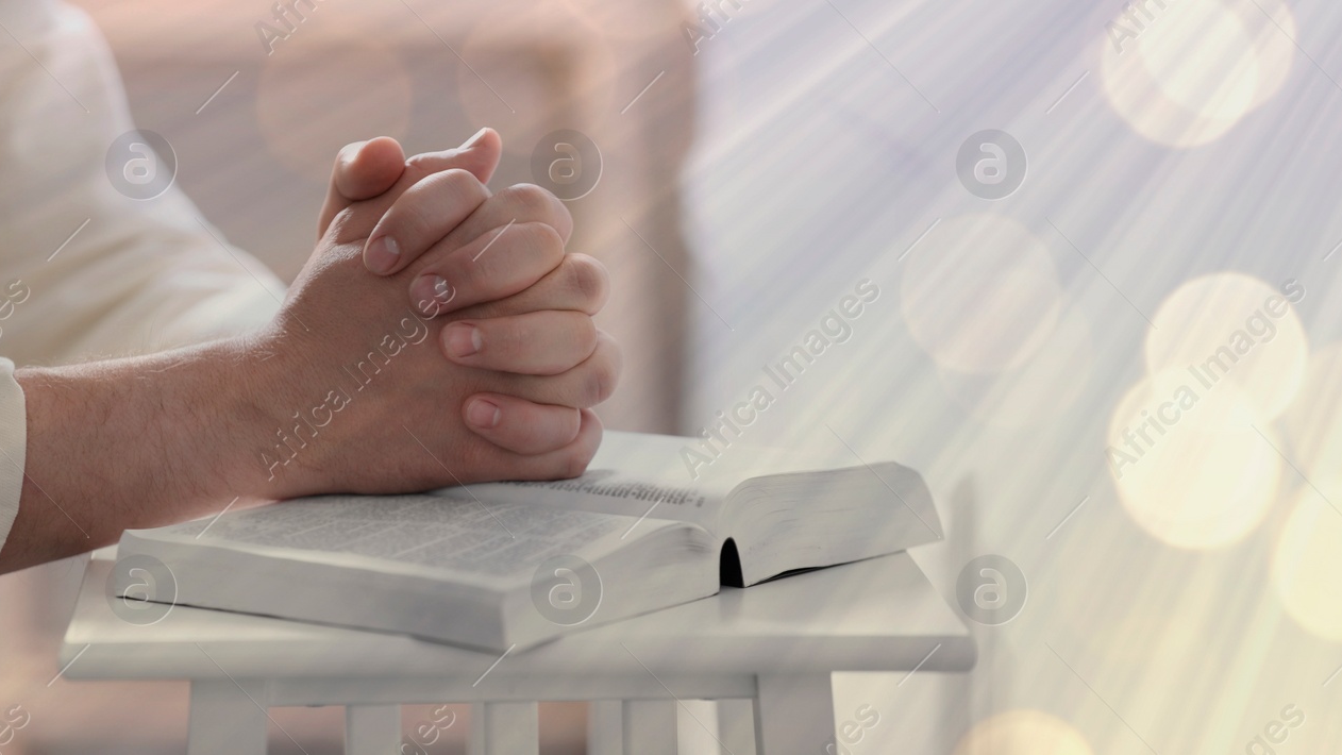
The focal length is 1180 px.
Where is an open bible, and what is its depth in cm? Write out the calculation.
Position in the image: (540, 548)
Opposite edges: (118, 555), (935, 514)
Span in pixels = √((935 - 118)² + (555 - 514)²) = 818 px
Real span ≈ 26.0 cm
Depth = focal length · real span / span in pixels = 1180 · 26.0 / 818 = 37.5 cm
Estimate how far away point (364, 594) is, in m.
0.338
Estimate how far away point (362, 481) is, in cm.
49.0
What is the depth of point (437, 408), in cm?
50.9
